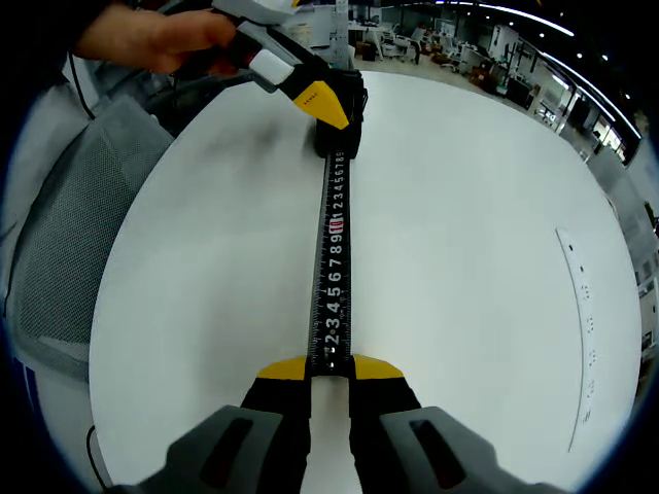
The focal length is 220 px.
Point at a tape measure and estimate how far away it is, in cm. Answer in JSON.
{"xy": [327, 355], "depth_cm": 11.1}
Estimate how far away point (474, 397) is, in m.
0.105
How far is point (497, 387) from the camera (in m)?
0.105
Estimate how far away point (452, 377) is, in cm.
11.4
